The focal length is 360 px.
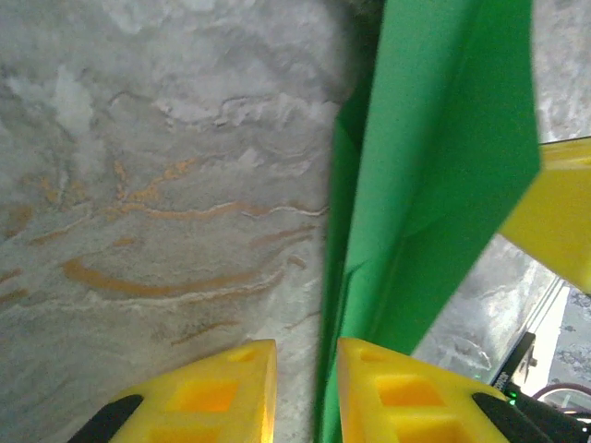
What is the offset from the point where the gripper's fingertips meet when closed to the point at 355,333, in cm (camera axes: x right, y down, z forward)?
(1.9, 0.5, 3.7)

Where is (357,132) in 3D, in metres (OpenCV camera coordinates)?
(0.017, -0.027, 0.108)

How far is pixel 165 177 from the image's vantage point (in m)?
0.071

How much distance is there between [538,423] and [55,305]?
378 millimetres

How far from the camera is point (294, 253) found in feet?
0.333

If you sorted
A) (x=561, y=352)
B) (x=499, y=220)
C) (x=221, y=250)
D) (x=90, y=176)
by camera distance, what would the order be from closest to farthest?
(x=90, y=176) → (x=221, y=250) → (x=499, y=220) → (x=561, y=352)

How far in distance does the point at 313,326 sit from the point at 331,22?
0.088 meters

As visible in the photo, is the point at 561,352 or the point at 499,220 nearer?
the point at 499,220

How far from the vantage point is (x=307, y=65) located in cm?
8.9

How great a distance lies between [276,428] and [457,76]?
0.431 ft

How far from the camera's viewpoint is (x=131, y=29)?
2.38 inches

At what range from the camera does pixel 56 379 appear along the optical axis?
0.214 ft

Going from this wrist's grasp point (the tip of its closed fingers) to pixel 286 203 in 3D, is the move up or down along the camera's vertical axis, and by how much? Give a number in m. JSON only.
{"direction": "up", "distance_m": 0.040}

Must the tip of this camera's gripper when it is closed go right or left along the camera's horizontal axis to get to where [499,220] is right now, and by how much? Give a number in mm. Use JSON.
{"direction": "right", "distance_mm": 57}

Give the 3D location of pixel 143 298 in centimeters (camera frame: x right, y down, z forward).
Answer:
(-3.2, 1.6, 7.3)

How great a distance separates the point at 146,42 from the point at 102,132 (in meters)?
0.017

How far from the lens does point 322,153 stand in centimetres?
10.0

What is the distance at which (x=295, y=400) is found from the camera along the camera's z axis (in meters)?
0.119

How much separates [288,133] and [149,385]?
0.206 ft

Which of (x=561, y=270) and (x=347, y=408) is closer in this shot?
(x=347, y=408)

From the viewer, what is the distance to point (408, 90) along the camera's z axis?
4.25 inches

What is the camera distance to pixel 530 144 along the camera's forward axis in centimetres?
10.2

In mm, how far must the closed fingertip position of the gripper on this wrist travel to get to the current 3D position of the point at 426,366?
32

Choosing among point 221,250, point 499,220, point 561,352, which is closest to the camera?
point 221,250

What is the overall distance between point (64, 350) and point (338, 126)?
82 millimetres

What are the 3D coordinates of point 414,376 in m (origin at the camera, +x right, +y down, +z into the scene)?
(0.022, 0.030, 0.070)
